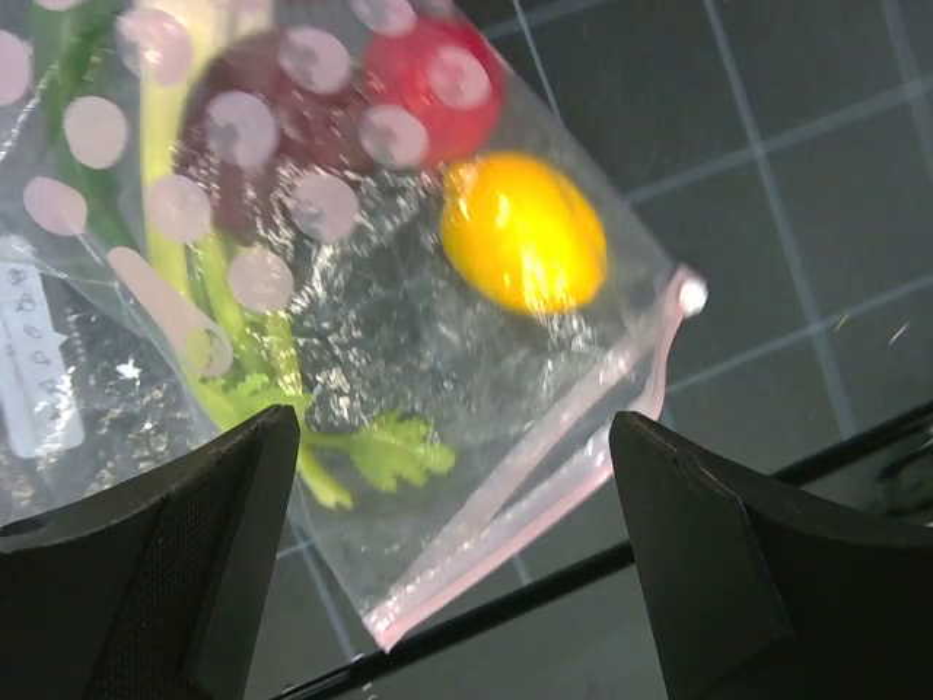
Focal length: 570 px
1. Looking at this frame, how far are the fingertips from the yellow lemon in inches?
approx. 4.8 inches
